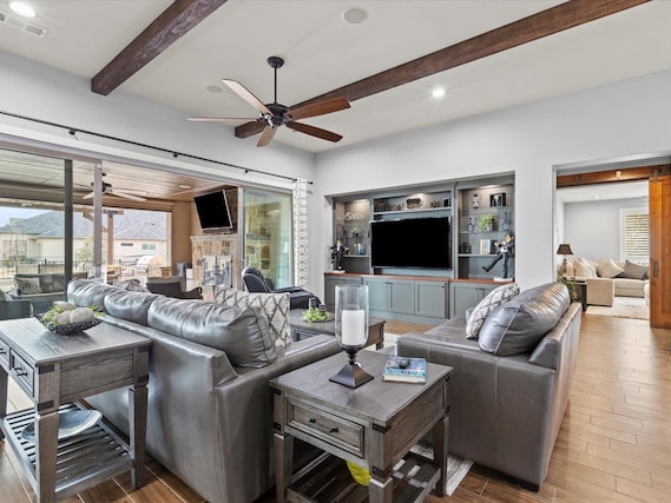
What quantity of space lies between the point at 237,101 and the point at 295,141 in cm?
179

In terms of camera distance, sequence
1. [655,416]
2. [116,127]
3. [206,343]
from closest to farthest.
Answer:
[206,343] < [655,416] < [116,127]

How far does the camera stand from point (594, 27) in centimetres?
312

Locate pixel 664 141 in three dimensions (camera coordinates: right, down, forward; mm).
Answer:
(3633, -1210, 3824)

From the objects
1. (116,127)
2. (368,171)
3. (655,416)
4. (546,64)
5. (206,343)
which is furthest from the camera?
(368,171)

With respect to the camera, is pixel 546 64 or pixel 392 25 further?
pixel 546 64

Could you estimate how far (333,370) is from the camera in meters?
1.70

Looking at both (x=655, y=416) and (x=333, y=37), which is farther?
(x=333, y=37)

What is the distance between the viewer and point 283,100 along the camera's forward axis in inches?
186

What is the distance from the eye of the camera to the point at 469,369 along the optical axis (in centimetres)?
195

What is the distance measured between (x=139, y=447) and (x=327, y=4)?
330 cm

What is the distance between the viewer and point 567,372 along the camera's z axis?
2263mm

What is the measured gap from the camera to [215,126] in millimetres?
5564

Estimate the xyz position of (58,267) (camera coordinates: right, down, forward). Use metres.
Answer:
(-3.19, 0.19, 4.26)

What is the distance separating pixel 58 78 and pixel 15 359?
11.4 feet

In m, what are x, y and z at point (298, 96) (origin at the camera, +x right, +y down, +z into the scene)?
(-0.46, -1.99, 4.61)

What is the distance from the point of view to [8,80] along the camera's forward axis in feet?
12.2

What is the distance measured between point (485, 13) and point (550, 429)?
3.11 m

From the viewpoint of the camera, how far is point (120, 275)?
30.1ft

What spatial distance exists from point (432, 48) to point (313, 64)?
1.24 m

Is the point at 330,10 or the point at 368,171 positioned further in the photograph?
the point at 368,171

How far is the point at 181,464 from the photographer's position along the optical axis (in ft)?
6.00

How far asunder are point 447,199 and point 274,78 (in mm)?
3393
